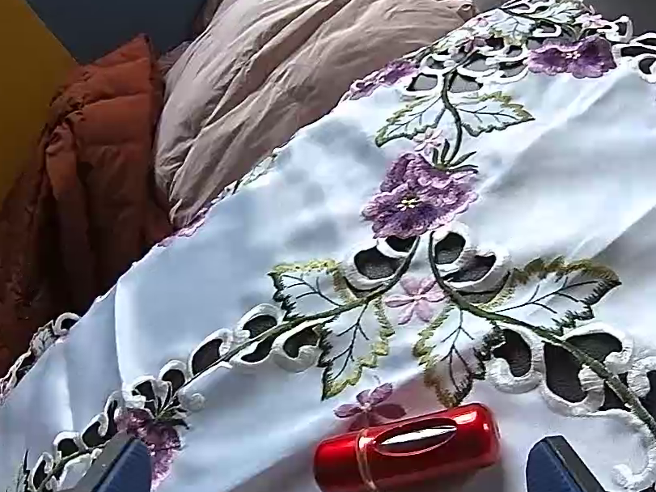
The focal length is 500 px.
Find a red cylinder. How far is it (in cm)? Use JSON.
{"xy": [415, 449], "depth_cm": 17.8}
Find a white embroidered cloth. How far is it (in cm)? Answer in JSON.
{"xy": [554, 219], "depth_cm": 22.2}
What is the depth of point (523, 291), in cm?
21.3
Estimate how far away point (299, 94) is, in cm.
42.7
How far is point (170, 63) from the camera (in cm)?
66.2
